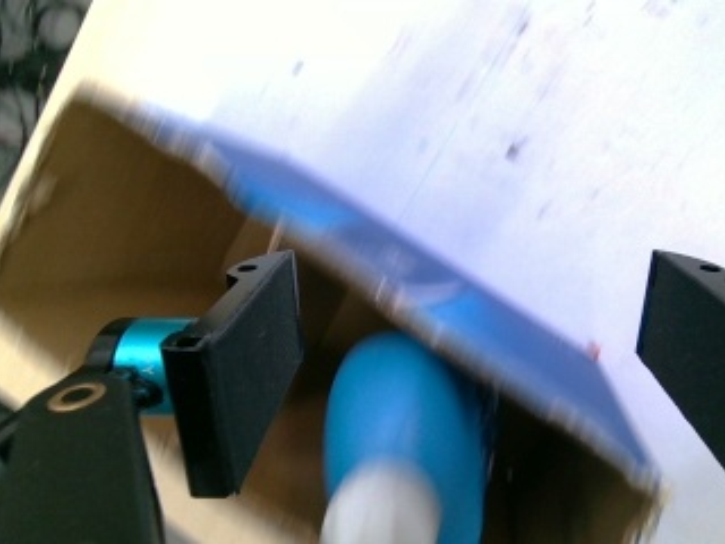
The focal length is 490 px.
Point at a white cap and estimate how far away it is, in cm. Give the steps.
Location: (384, 506)
Edges: (329, 502), (438, 502)
Apparent size = 438 − 329 = 109 px
True size ≈ 3.2 cm
Distance from the camera = focal length × true size ÷ apparent size = 490 × 3.2 ÷ 109 = 14.4 cm
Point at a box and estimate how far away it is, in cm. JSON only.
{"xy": [150, 200], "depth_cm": 24.4}
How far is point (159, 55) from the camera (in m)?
0.367
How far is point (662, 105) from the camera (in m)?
0.293
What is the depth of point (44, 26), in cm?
110.1
